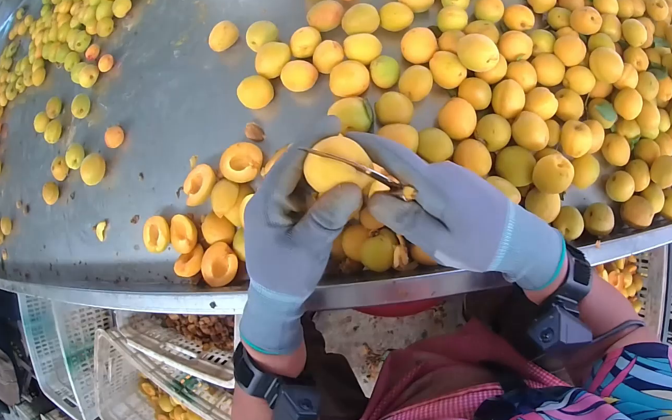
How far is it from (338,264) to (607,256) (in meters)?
0.332

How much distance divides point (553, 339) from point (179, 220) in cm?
41.8

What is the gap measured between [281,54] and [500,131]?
28.0 centimetres

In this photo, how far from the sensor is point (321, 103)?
0.399 metres

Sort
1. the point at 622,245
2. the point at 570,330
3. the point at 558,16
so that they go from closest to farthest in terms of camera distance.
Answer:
the point at 570,330 < the point at 622,245 < the point at 558,16

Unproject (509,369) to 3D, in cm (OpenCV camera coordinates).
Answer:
(20.9, 20.8, 32.5)

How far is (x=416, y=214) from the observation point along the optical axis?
20.6 centimetres

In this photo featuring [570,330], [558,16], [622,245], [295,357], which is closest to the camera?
[570,330]

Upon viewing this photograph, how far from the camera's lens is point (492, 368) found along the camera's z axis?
338 millimetres

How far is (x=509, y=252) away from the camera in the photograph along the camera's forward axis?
0.195 meters

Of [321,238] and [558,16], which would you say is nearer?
[321,238]

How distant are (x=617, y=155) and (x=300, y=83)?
1.407 ft

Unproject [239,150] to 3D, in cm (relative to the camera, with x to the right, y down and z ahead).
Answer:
(-11.9, -7.0, 37.2)

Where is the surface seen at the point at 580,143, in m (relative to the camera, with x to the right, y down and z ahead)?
(0.282, -0.080, 0.288)

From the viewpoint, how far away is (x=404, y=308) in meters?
0.488

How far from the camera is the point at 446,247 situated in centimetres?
20.1

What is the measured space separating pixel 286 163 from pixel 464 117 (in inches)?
8.74

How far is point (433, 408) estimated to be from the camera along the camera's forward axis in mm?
309

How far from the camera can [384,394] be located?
38.3cm

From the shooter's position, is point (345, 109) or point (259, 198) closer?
point (259, 198)

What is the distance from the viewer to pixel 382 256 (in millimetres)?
328

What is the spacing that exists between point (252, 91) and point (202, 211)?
0.163 metres

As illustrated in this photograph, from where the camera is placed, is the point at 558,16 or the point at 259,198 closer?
the point at 259,198
